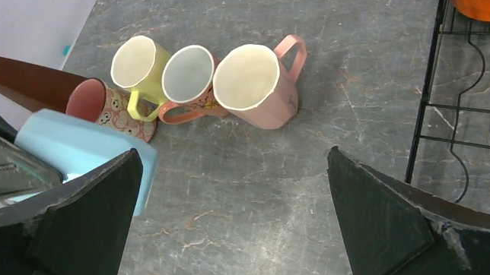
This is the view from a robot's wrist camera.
If you ran np.flipud on the photo, which side would the yellow-handled mug @ (141, 58) appear on, left or right?
Left.

Suppose the yellow-handled mug @ (141, 58) and the peach-handled mug @ (253, 82) swapped spots. In the image, which side of the yellow-handled mug @ (141, 58) would the peach-handled mug @ (253, 82) then be on: right or left?
Left.

